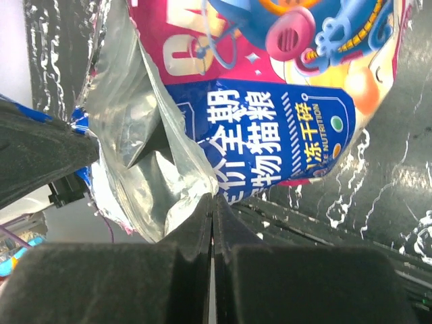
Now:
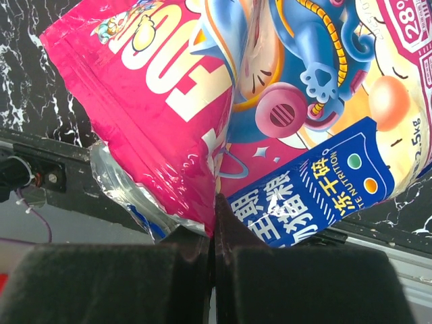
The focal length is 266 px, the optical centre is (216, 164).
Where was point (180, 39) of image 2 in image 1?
out of view
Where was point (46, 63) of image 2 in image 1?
hidden
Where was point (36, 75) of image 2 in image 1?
hidden
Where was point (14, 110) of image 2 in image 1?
hidden
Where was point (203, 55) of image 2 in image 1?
out of view
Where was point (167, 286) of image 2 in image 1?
on the gripper
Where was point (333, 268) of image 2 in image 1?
on the gripper
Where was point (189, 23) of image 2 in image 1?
out of view
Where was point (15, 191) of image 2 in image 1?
[88, 193]
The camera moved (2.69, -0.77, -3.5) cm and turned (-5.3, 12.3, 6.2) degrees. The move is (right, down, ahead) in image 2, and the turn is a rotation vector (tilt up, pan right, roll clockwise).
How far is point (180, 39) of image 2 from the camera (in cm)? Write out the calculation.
In image 1: out of view, so can't triangulate
Depth ≈ 9.8 cm
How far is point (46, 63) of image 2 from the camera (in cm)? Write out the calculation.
In image 1: hidden, so can't triangulate
Depth ≈ 45.1 cm
